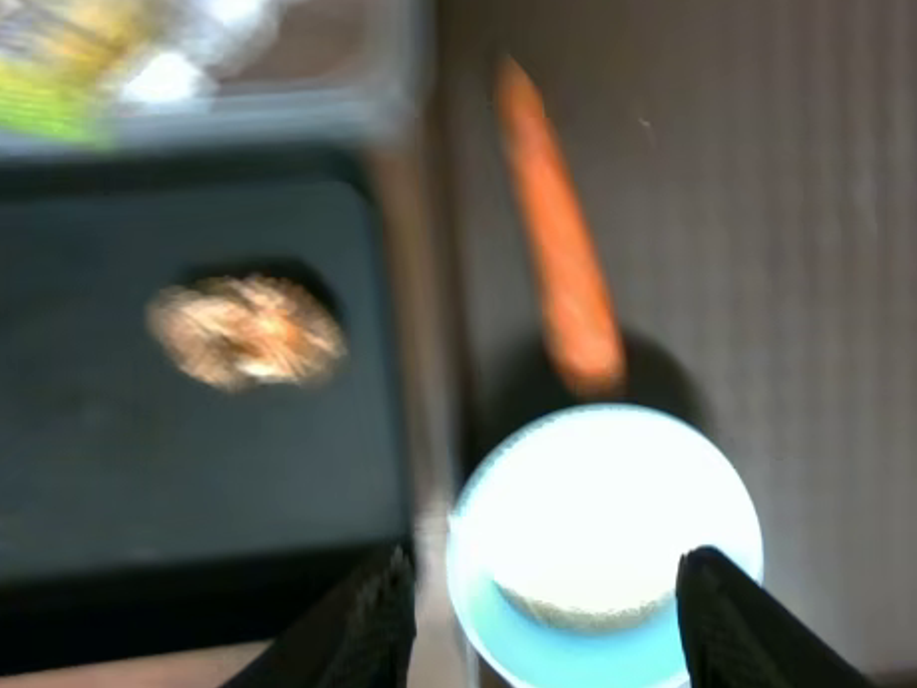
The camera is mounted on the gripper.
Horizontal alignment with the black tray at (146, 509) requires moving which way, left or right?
Left.
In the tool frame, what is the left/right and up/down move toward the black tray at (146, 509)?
17.0 cm left; 10.9 cm down.
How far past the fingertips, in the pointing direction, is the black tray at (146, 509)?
Approximately 14.5 cm.
